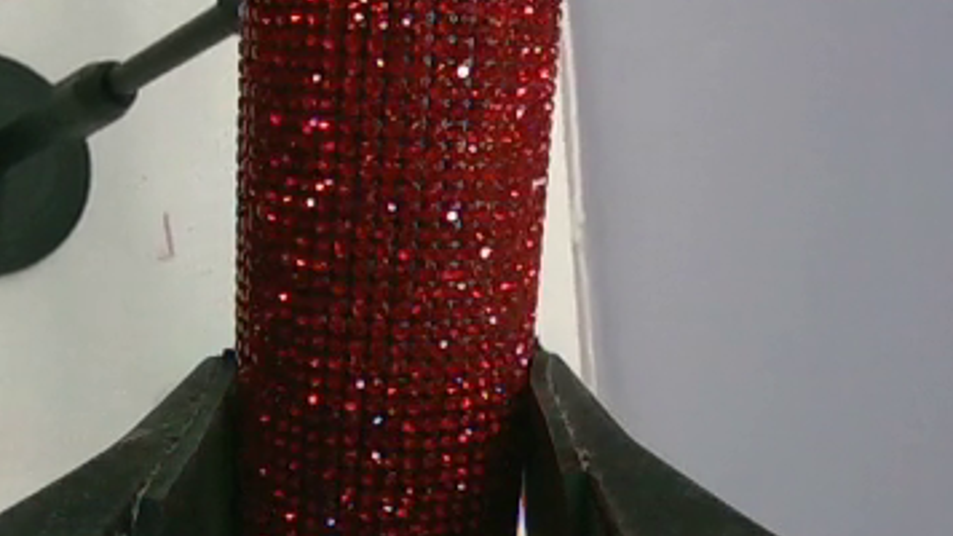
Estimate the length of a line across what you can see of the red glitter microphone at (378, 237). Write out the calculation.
Physical span ≈ 3.5 cm
Endpoints: (240, 235), (540, 240)
Apparent span = √((540 − 240)² + (240 − 235)²) = 300 px
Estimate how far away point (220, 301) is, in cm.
58.8
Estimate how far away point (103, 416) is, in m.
0.531
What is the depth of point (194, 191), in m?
0.588
